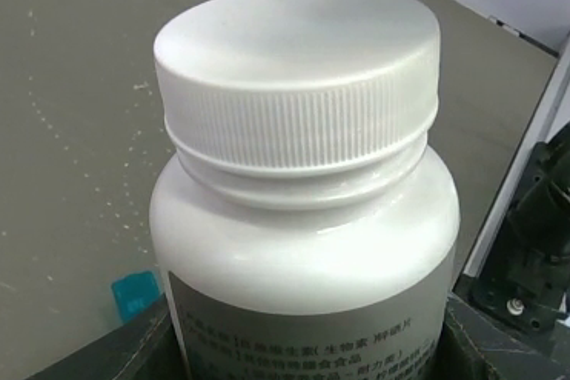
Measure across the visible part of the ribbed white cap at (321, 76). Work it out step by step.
Real size ≈ 3.5 cm
Edge pixels: (160, 88), (437, 69)
Apparent size = sqrt((437 - 160)^2 + (88 - 69)^2) = 278 px
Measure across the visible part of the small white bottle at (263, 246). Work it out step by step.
Real size ≈ 4.4 cm
Edge pixels: (155, 246), (454, 246)
Apparent size = 454 - 155 = 299 px
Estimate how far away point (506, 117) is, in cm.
59.8
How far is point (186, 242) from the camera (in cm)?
8.4
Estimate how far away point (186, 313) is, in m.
0.093
